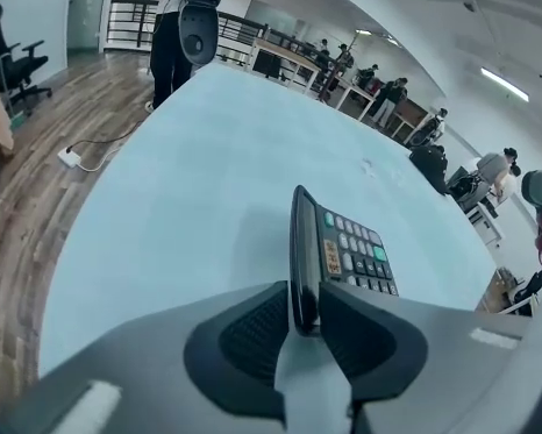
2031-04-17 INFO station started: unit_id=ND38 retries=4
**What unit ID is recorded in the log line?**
ND38

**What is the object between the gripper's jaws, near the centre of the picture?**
A calculator

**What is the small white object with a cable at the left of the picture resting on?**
The wood-look floor

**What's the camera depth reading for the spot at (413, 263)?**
8.8 in.

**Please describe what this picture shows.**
A gripper with black jaws holds a calculator over a pale blue table in a large room, with several people and other tables in the background.

